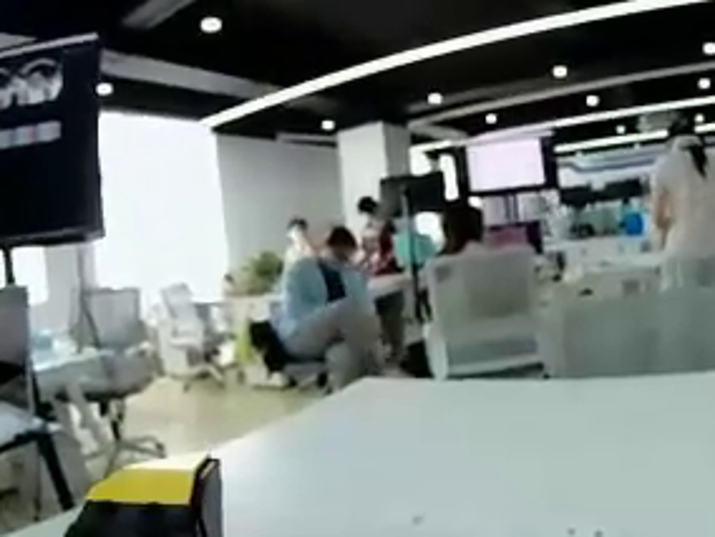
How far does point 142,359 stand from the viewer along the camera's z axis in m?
2.798

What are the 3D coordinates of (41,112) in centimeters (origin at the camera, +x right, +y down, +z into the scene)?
(-57.6, -24.9, 79.8)

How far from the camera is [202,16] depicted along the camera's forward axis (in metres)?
3.849

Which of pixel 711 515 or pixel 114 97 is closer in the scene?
pixel 711 515

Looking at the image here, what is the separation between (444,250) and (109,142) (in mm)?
3919

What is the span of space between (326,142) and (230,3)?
3282 mm

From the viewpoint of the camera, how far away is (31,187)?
2.670ft

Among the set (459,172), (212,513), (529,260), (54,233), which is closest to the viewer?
(212,513)

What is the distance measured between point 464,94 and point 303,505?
545.5 cm

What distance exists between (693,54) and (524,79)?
1.881 metres

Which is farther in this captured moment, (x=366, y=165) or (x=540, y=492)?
(x=366, y=165)

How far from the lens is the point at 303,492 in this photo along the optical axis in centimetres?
76.5

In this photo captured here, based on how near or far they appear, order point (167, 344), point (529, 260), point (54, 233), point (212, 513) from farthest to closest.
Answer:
point (167, 344)
point (529, 260)
point (54, 233)
point (212, 513)

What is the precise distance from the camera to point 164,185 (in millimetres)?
5296

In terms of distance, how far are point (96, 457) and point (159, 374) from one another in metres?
2.392

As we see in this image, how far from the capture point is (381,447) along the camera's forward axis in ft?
2.984

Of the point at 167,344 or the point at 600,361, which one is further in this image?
the point at 167,344

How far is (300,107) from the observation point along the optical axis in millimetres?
5727

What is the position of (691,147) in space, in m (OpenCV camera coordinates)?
(1.551, -0.557, 2.101)

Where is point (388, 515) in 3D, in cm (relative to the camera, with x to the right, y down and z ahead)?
(2.8, 33.0, 65.9)

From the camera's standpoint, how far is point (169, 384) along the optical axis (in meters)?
4.697

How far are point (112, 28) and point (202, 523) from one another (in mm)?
4622

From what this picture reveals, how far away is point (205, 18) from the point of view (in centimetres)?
378.2
